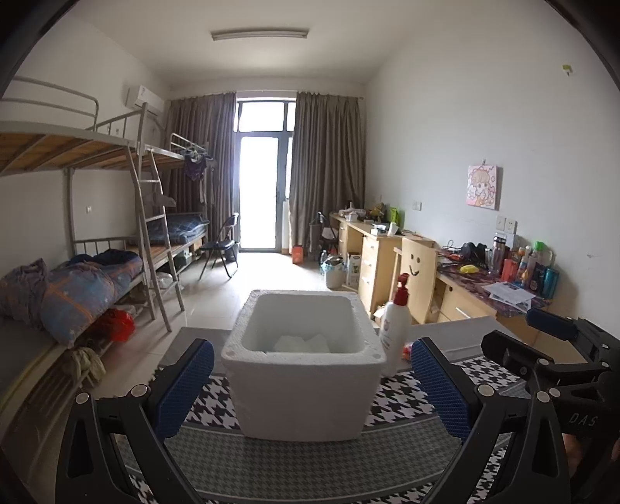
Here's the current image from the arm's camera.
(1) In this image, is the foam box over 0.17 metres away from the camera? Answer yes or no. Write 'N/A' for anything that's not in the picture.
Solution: Yes
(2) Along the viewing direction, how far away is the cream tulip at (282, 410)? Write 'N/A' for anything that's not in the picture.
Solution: N/A
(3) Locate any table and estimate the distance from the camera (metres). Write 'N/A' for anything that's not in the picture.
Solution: (310, 465), 0.24 metres
